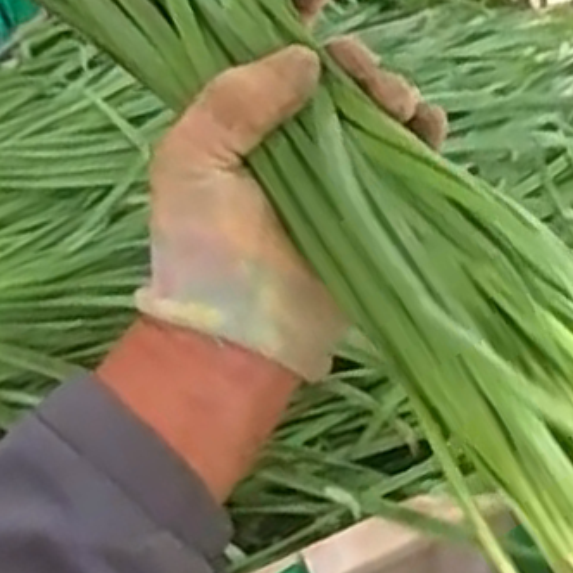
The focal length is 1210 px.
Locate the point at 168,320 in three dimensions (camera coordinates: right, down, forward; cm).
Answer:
(-4.1, 1.2, 43.8)

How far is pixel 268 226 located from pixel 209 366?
0.179 ft

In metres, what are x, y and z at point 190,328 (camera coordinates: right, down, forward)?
(-0.033, 0.015, 0.436)

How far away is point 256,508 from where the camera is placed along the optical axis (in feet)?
2.247

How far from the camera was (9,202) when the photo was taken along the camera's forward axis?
0.776 metres

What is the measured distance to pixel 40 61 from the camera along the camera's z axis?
87.3 cm

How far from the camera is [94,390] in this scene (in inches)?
17.56

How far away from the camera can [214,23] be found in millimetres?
441

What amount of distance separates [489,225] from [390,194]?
0.036 metres

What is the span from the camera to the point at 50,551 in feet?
1.387

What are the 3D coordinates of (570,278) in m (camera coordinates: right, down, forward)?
(0.100, -0.003, 0.419)

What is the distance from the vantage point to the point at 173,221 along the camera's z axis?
1.405 feet

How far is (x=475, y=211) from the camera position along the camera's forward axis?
0.416 meters

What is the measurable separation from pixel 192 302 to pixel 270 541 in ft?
0.937

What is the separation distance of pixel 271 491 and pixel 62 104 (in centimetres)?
31.8

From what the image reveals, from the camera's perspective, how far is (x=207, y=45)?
44.5 centimetres
